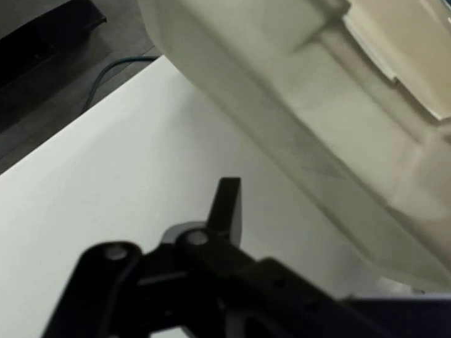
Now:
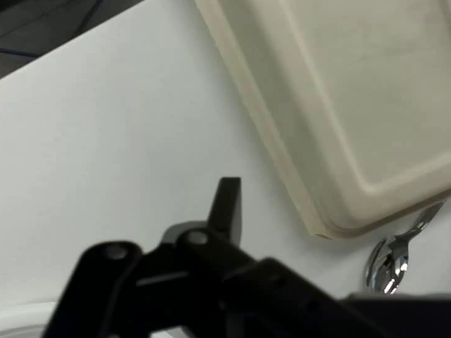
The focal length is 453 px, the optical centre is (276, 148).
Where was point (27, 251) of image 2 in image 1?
hidden
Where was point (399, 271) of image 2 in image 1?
hidden
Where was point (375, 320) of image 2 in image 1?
on the gripper
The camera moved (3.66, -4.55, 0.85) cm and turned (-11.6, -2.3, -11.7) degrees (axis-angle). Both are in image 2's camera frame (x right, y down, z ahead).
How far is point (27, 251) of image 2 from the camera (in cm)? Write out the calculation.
Match in image 1: hidden, so can't triangulate
Estimated depth ≈ 28.3 cm
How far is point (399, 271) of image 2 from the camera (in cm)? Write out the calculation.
Match in image 1: hidden, so can't triangulate
Estimated depth ≈ 34.5 cm
